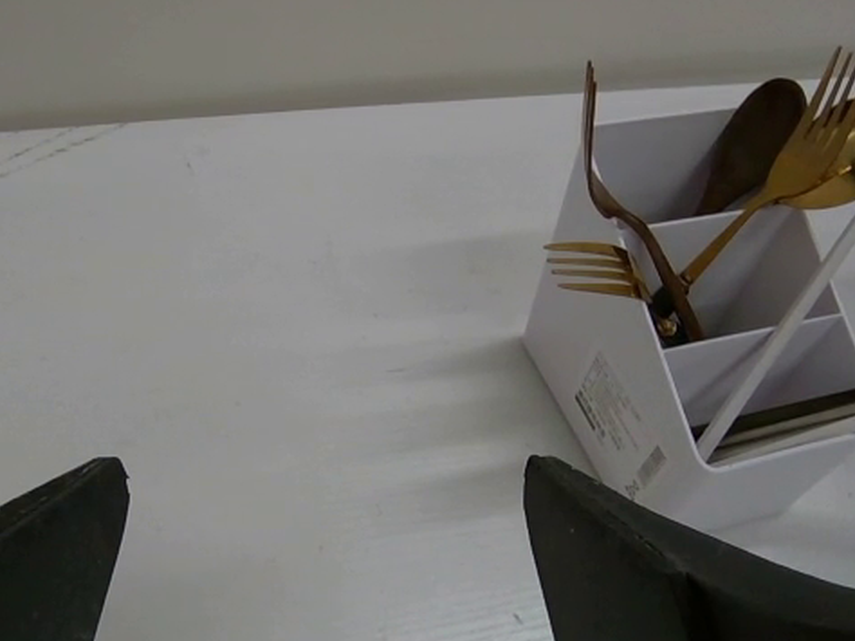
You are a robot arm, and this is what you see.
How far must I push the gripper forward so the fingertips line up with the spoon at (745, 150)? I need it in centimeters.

20.8

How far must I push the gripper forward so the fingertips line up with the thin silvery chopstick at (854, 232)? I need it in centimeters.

14.6

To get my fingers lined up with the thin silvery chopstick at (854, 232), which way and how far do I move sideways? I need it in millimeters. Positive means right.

+210

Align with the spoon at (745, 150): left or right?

right

